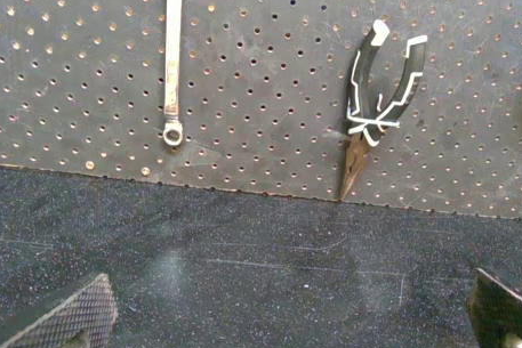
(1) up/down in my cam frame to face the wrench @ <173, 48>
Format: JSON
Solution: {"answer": "up"}
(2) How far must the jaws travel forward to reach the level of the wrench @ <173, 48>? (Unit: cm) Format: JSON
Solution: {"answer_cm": 23.8}
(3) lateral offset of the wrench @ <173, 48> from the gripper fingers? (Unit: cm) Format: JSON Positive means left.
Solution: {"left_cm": 10.6}
